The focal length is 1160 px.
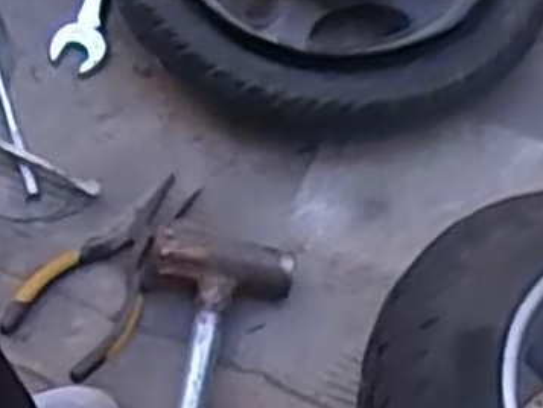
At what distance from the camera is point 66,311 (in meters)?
0.83

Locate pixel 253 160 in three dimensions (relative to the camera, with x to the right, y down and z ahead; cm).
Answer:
(-1.4, -3.3, 89.9)

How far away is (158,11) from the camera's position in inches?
34.20

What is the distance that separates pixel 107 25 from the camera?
3.060 ft

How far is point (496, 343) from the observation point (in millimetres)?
636

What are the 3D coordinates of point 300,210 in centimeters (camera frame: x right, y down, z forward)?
(2.2, 0.6, 88.8)

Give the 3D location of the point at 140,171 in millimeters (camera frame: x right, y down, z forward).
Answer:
(-99, -24, 885)

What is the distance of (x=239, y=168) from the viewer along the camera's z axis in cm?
89.5

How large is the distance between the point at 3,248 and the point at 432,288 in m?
0.36

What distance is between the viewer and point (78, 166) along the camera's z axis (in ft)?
2.91

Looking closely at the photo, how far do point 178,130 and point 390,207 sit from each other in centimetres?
17.3

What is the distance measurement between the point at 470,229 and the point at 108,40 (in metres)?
0.36

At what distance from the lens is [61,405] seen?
768mm

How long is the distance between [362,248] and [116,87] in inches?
9.03

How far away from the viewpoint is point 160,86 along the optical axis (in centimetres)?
89.2

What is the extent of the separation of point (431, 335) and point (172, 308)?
0.832 ft

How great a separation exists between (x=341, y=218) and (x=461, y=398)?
30.3 centimetres

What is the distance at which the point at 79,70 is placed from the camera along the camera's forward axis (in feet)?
3.05
